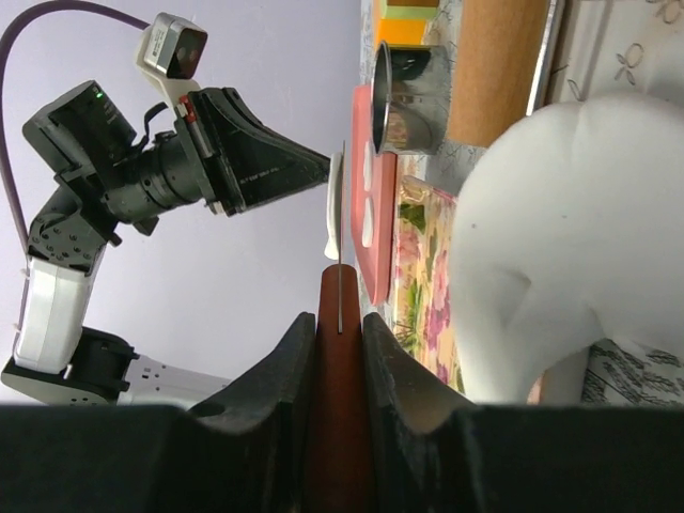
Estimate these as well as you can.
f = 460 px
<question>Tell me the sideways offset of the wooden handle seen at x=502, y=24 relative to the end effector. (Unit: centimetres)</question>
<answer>Right 5 centimetres</answer>
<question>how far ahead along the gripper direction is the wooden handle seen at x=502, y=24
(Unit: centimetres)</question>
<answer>6 centimetres</answer>
